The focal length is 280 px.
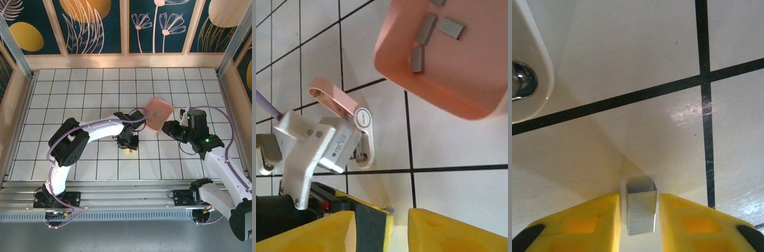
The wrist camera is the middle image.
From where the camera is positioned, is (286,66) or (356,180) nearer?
(356,180)

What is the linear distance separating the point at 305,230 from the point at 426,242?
0.104ft

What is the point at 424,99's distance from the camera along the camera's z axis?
0.219m

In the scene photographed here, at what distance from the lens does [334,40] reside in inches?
14.87

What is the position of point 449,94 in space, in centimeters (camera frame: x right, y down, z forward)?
(6.0, -2.8, 25.0)

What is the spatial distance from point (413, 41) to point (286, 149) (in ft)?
0.919

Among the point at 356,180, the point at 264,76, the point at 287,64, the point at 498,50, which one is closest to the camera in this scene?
the point at 498,50

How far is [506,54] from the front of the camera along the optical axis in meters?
0.218

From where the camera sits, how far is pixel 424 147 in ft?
0.884

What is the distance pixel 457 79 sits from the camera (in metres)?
0.247

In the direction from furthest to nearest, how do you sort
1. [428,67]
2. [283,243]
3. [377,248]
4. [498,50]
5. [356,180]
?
[356,180], [428,67], [377,248], [498,50], [283,243]

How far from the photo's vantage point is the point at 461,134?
24.4 cm

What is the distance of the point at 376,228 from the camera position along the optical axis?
0.241 m

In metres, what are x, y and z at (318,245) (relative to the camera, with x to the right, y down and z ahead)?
(-0.016, 0.029, 0.069)

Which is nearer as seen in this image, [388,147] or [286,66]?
[388,147]

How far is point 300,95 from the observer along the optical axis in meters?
0.431

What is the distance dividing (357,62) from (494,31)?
0.548 ft

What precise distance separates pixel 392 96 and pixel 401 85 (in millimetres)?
64

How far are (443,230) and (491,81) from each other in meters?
0.179

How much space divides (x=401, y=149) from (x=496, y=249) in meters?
0.225

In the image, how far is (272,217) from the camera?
0.203 meters

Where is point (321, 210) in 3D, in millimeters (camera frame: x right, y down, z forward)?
(-46, 64, 214)

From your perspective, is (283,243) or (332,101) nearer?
(283,243)
